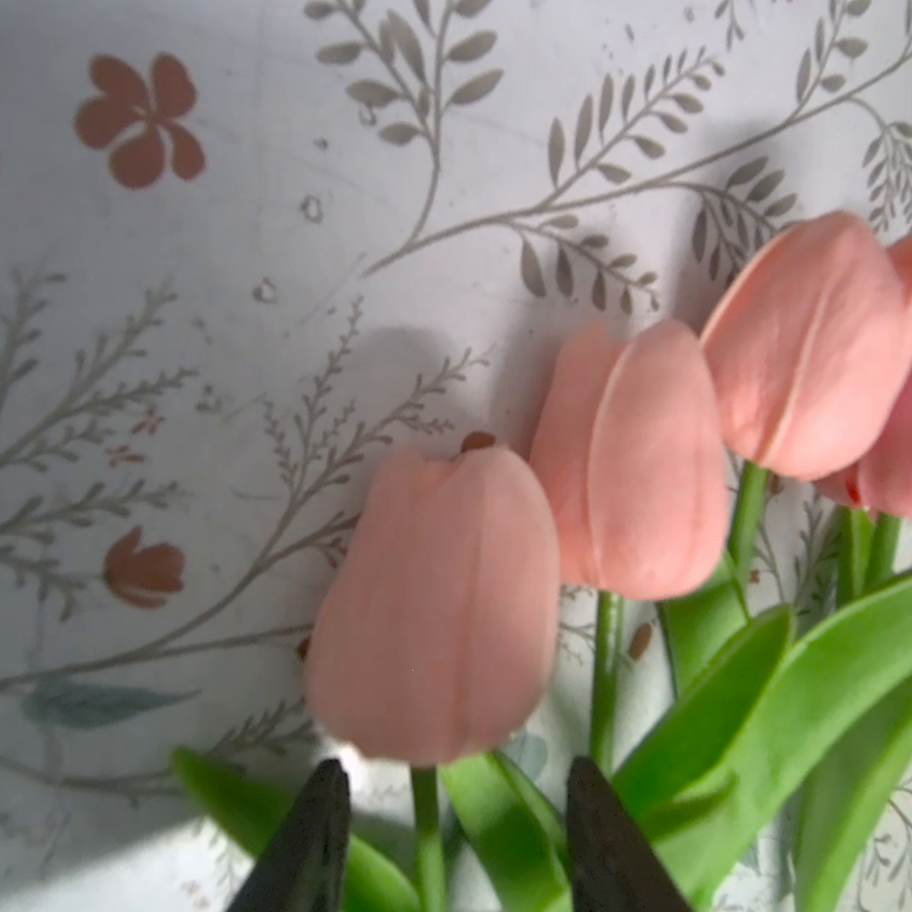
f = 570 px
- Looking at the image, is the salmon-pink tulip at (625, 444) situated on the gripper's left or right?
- Right.
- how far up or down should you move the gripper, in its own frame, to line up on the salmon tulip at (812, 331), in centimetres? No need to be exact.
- 6cm up.
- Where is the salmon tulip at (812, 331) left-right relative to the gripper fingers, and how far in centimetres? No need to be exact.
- 6cm to the right.
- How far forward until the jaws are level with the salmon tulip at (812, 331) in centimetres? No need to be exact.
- 3cm.
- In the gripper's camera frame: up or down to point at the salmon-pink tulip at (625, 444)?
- Up.
